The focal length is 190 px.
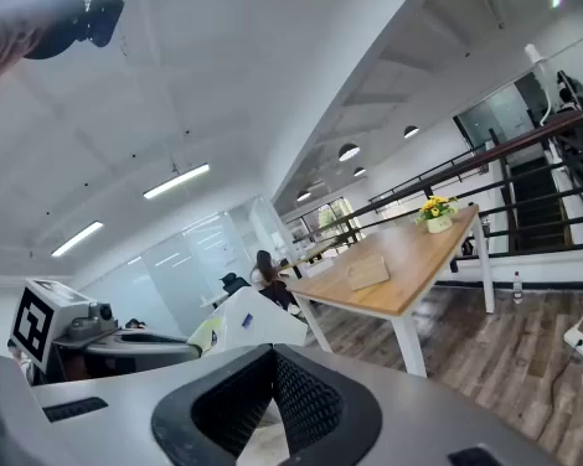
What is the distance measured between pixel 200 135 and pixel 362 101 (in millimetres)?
4243

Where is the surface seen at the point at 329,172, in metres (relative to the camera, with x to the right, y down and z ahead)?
(1.390, -2.199, 6.749)

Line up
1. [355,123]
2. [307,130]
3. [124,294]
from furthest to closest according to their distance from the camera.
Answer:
[355,123]
[124,294]
[307,130]

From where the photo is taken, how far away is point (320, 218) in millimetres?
6759

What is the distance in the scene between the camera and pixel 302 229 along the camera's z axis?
646.3 cm

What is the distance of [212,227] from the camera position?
12.614 ft

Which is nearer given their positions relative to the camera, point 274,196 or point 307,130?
point 307,130

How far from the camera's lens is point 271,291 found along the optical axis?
2472 millimetres

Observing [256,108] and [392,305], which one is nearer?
[392,305]

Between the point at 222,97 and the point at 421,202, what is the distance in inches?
259.93

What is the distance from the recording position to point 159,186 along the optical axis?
2.55 m

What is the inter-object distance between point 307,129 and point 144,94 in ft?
7.37

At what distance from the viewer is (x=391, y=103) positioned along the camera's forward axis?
16.099ft

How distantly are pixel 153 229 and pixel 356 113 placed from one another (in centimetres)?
608.8

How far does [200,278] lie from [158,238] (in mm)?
1240

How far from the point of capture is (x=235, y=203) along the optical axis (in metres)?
3.98

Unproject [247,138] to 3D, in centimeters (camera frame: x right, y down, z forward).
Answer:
(-90.9, -205.8, 378.0)

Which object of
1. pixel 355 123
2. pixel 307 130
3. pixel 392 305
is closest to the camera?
pixel 392 305

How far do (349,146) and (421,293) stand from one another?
13.177 feet

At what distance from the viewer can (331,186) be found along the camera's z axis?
681.0cm

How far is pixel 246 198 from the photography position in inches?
160.87

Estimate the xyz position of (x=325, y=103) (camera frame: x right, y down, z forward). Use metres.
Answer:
(0.391, -1.417, 1.862)

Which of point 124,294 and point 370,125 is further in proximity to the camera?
point 370,125
